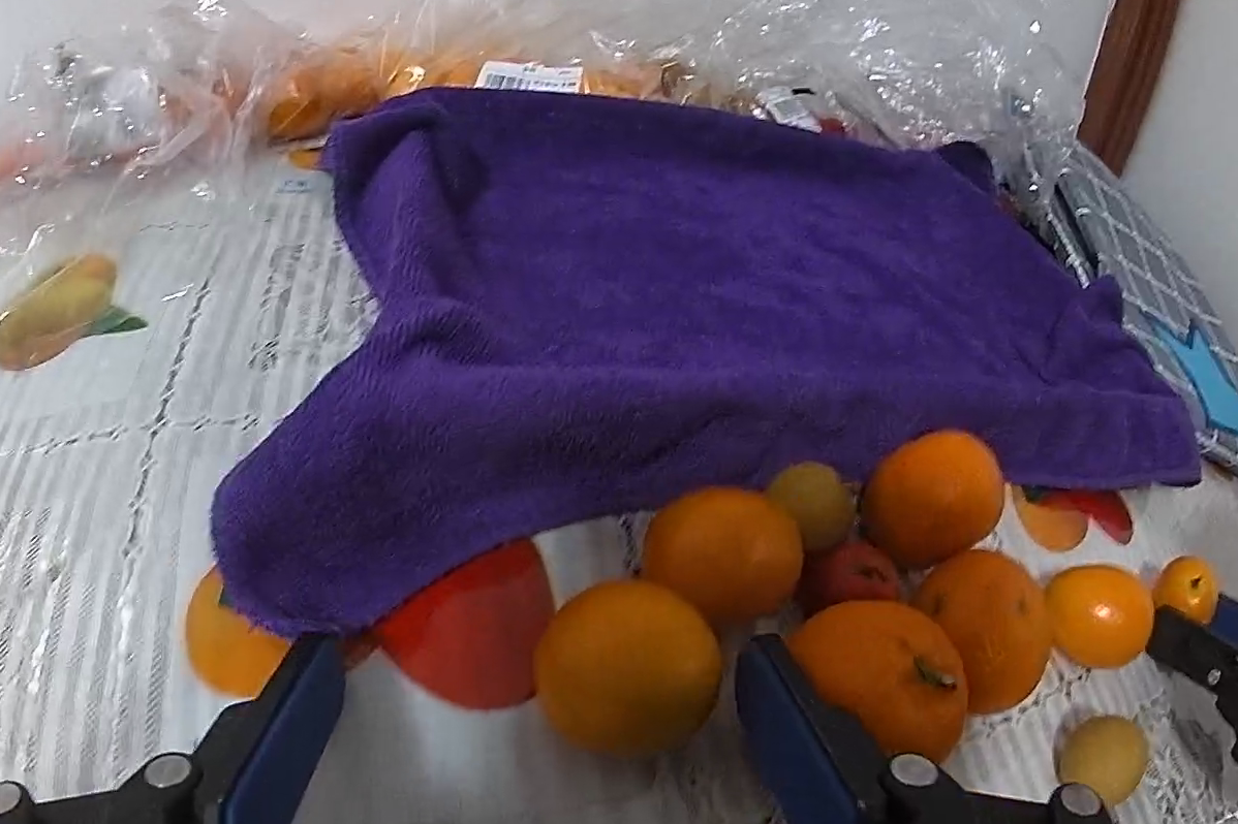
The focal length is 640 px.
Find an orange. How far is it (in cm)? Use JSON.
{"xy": [627, 665], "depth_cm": 10.5}
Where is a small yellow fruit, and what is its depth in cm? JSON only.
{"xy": [810, 493], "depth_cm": 14.1}
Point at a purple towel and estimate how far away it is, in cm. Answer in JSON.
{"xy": [627, 307], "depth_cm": 20.6}
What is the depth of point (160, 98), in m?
0.216
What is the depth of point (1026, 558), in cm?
16.0
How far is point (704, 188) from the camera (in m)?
0.280
